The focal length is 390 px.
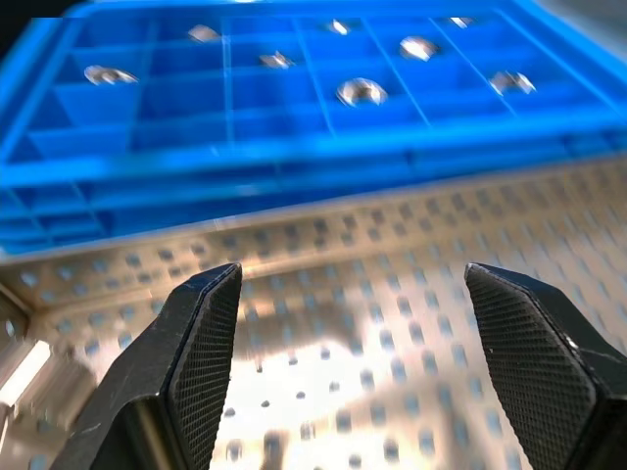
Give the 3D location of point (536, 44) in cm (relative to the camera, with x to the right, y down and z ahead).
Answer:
(16.8, -13.8, 27.8)

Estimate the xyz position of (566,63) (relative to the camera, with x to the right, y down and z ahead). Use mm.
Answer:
(178, -116, 259)

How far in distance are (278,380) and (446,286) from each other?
95mm

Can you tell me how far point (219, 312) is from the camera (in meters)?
0.084

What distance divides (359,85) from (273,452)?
223mm

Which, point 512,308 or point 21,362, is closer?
point 512,308

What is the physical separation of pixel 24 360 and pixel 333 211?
0.134 m

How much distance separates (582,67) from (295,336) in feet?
0.824

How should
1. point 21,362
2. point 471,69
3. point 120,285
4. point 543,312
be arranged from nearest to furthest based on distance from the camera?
point 543,312 → point 21,362 → point 120,285 → point 471,69

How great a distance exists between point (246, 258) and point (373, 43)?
0.209 metres

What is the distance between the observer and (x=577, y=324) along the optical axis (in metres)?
0.069

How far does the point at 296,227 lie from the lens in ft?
0.594

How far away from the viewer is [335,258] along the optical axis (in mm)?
203

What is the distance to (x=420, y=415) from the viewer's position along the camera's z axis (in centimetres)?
15.8

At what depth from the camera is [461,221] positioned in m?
0.205

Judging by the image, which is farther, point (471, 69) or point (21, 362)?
point (471, 69)

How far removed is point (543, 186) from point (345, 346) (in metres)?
0.132

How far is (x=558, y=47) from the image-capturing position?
0.264 meters

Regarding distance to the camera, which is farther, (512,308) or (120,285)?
(120,285)

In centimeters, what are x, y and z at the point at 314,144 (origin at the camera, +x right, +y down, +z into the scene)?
(0.4, -4.1, 17.8)

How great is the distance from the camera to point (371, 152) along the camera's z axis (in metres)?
0.183

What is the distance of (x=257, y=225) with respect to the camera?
17.4cm

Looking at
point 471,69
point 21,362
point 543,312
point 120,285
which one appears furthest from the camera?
point 471,69
